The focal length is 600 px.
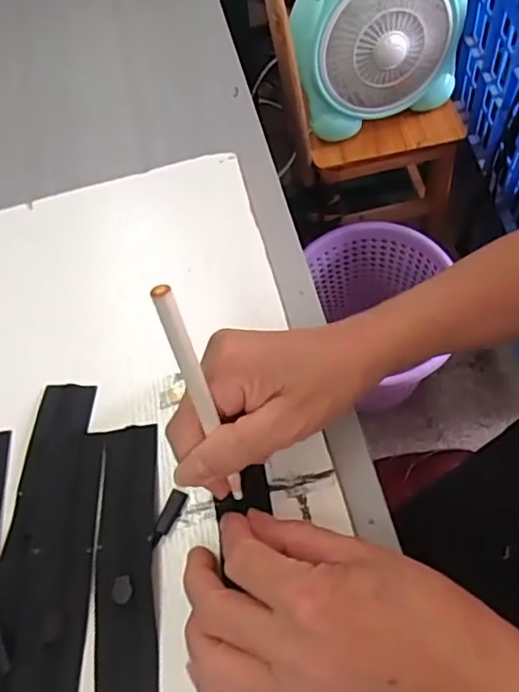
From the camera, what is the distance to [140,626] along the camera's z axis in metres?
0.32

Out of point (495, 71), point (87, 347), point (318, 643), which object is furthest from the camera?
point (495, 71)

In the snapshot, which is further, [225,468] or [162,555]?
[162,555]

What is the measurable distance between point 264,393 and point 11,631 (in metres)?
0.17

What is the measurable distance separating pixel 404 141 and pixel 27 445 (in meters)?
0.65

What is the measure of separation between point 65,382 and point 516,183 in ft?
2.47

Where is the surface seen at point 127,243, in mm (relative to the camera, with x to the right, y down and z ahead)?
(-88, -71, 427)

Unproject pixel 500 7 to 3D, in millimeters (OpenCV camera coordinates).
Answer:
(338, -476, 778)

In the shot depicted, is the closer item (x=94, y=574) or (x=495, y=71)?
(x=94, y=574)

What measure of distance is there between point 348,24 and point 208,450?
606 millimetres

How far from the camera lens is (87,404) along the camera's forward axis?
38.6 centimetres

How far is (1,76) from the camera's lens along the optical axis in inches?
20.45

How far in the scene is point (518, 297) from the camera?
1.190ft

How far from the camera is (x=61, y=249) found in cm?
43.0

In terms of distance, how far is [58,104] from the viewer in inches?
20.35

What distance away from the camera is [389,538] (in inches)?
13.26

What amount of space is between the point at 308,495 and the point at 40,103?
392 mm

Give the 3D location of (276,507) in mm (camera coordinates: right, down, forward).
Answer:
(11, 89, 345)

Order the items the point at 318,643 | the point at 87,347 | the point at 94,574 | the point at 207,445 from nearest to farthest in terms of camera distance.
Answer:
1. the point at 318,643
2. the point at 207,445
3. the point at 94,574
4. the point at 87,347

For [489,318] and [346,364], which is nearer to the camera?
[346,364]

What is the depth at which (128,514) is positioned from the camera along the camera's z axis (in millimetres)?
351

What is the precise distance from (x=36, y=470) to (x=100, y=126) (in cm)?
28.9

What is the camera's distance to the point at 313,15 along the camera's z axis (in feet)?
2.20
